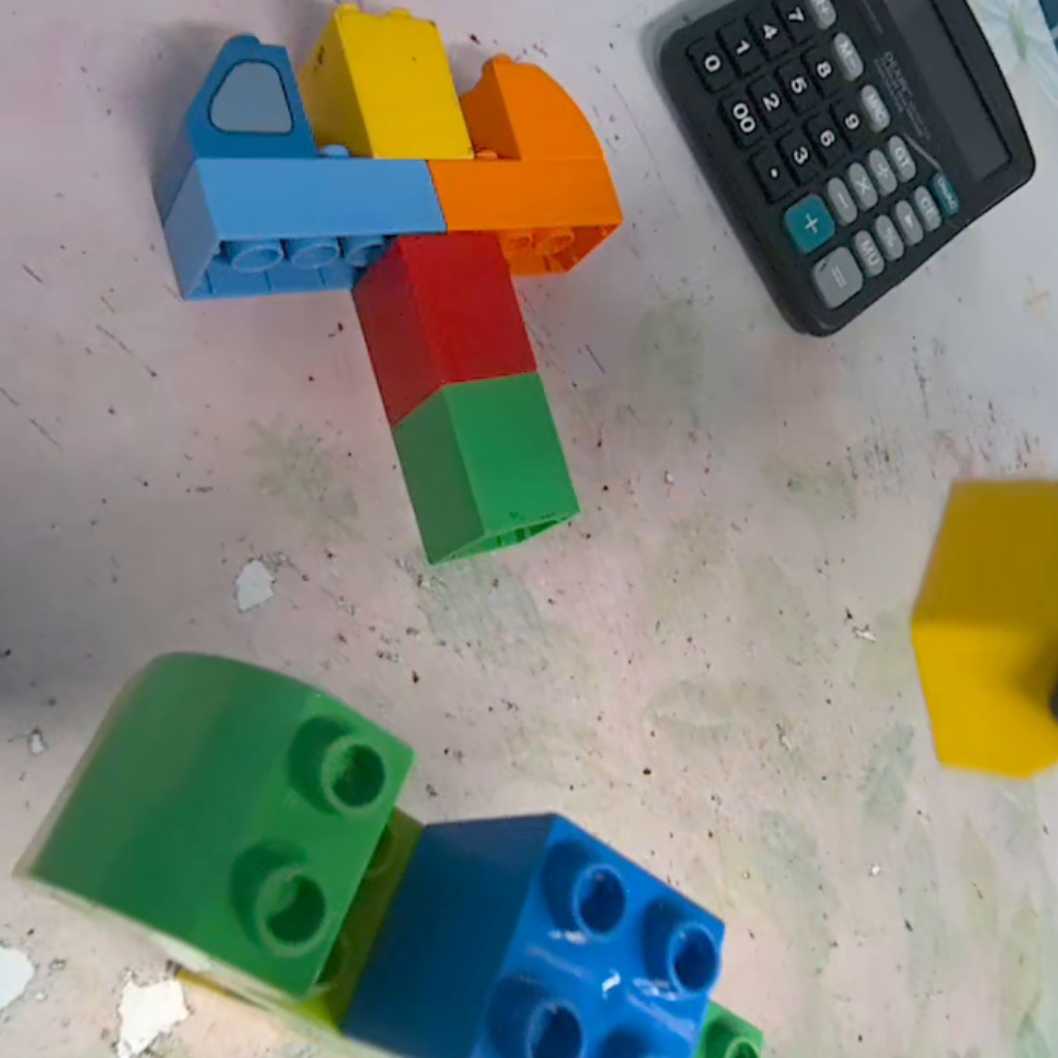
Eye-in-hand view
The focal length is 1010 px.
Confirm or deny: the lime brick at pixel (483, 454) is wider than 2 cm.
yes

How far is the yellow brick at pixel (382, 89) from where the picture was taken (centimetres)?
about 26.5 cm

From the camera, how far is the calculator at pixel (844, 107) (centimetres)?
about 39.4 cm

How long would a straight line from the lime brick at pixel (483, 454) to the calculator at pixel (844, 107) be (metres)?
about 0.237 m

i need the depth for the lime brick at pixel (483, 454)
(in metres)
about 0.259 m

